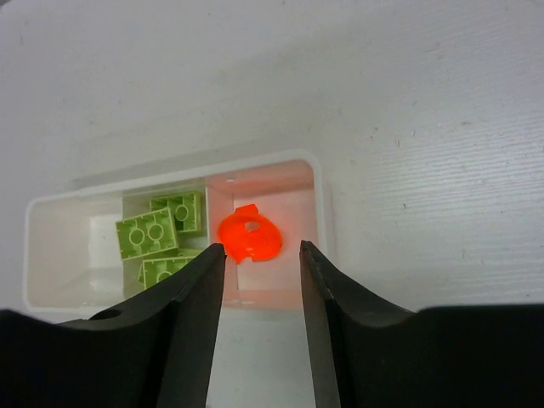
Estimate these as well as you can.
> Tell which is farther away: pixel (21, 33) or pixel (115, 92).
I think pixel (21, 33).
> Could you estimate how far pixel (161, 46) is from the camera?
About 33.2 cm from the camera.
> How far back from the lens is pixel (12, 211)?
It's about 40.7 cm away.
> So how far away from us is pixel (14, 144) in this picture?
Close to 41.8 cm.
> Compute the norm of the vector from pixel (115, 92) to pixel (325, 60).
Best guess: 22.8 cm.
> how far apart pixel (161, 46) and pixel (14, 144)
Around 24.4 cm.
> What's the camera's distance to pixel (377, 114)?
Its depth is about 24.2 cm.
